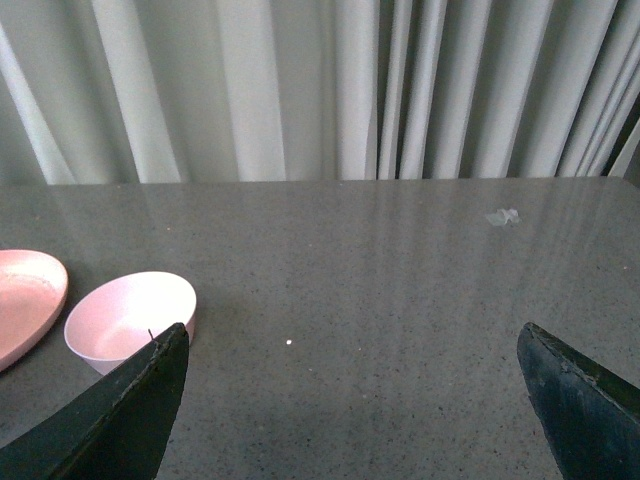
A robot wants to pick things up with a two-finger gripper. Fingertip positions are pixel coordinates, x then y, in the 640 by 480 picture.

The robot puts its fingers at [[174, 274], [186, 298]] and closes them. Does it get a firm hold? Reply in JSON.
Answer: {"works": false, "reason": "finger_hits_object"}

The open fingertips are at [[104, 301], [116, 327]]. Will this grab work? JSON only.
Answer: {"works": true}

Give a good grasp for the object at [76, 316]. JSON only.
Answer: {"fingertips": [[156, 322], [208, 293]]}

